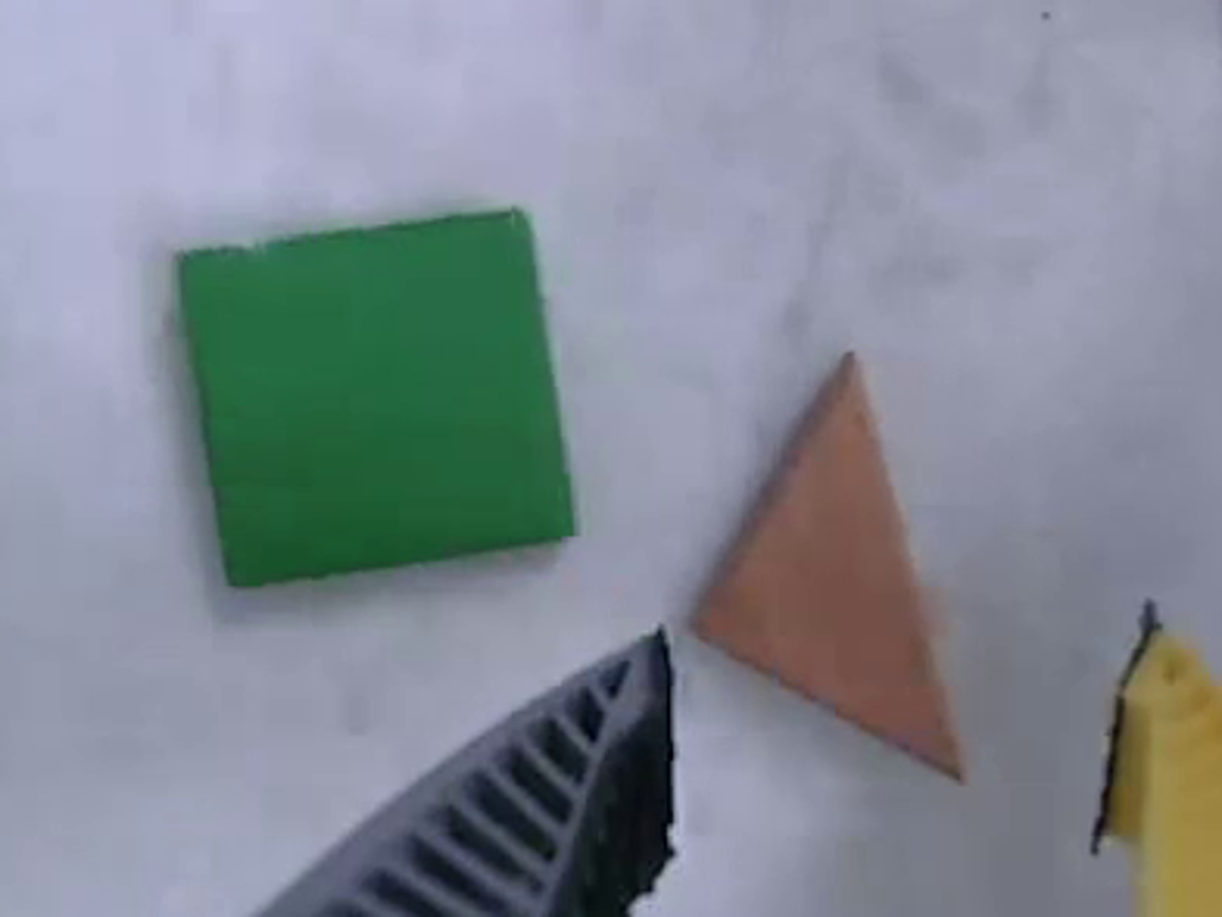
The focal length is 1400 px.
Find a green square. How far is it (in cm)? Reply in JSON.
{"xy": [375, 397], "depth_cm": 14.0}
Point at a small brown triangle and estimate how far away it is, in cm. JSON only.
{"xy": [833, 581], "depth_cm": 14.8}
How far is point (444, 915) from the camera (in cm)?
9.3
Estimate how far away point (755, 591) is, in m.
0.148
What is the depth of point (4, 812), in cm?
14.8
